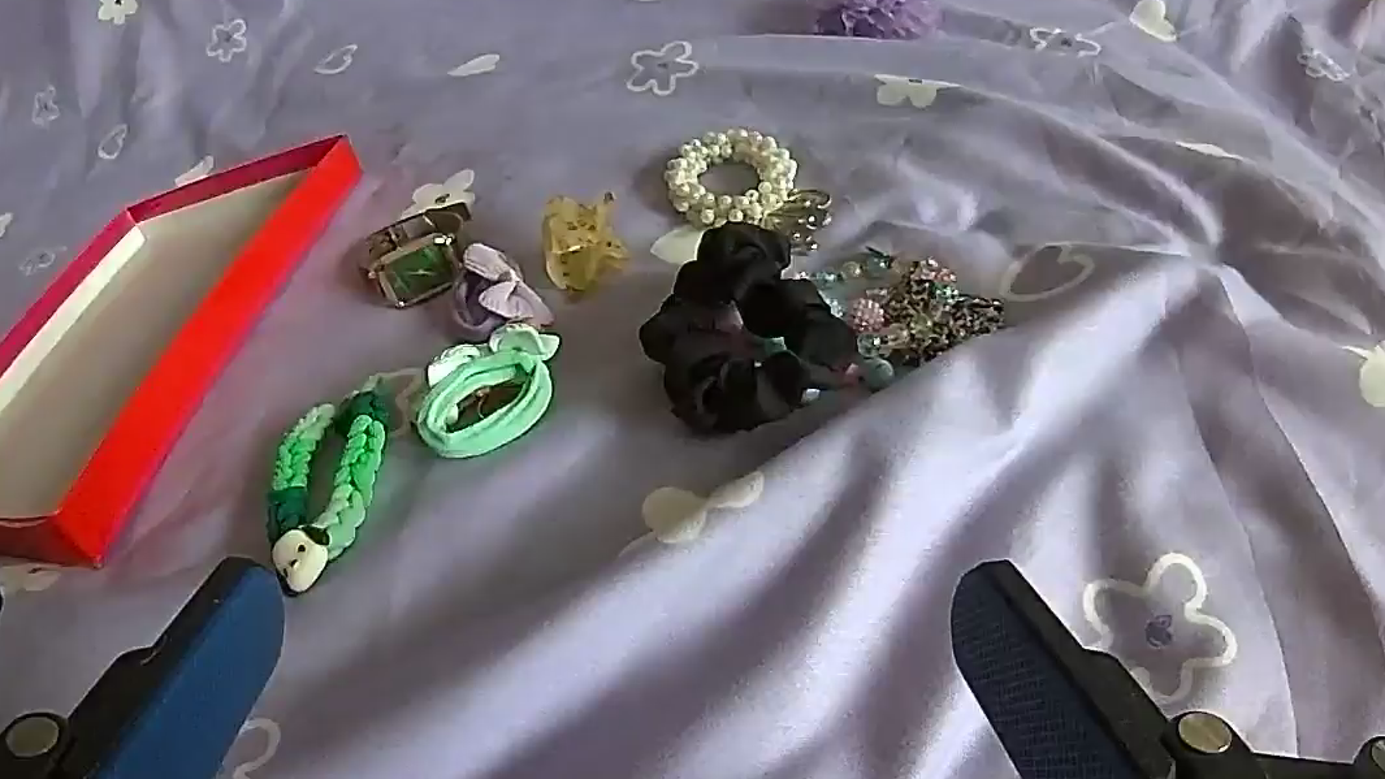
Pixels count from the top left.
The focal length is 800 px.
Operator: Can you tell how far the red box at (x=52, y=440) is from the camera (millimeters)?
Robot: 336
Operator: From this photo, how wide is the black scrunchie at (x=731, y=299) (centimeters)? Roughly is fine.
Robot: 5
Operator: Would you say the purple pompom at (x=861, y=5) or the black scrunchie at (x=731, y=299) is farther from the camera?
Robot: purple pompom
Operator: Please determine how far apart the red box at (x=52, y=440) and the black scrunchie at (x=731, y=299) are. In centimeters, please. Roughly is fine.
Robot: 34
